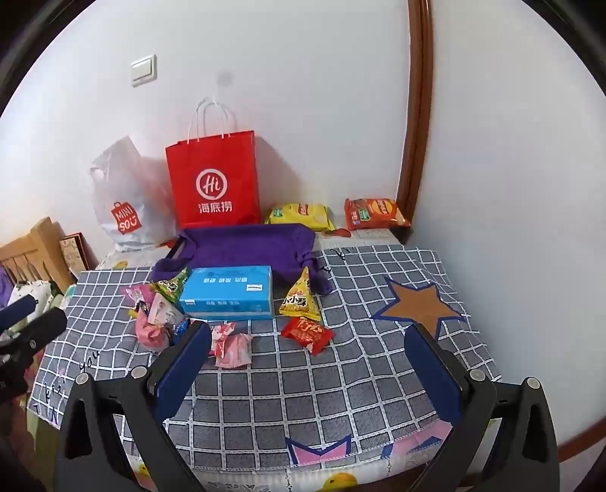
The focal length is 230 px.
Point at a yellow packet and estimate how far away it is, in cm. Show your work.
Location: (312, 216)
Edge pixels: (271, 211), (329, 218)
Span in the image = √((329 - 271)² + (218 - 211)²) = 58 px
Actual span ≈ 16.2 cm
Depth = focal length × actual span / span in the image = 230 × 16.2 / 58 = 64.2 cm
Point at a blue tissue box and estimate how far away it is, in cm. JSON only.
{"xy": [226, 293], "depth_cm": 35.7}
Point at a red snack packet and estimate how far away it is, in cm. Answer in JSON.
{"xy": [312, 335], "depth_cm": 33.7}
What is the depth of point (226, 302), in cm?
35.1
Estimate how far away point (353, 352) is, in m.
0.325
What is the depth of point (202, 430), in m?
0.215
